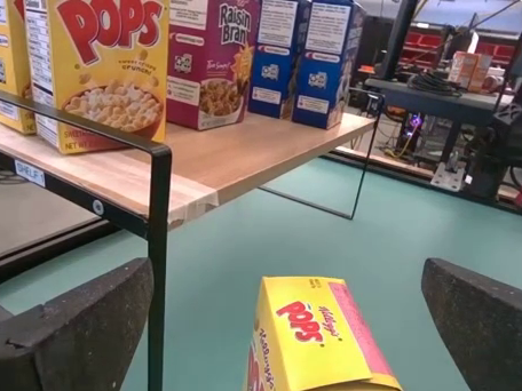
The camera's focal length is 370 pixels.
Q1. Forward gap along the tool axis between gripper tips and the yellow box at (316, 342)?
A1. 21mm.

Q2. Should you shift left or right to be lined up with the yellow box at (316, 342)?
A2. Right!

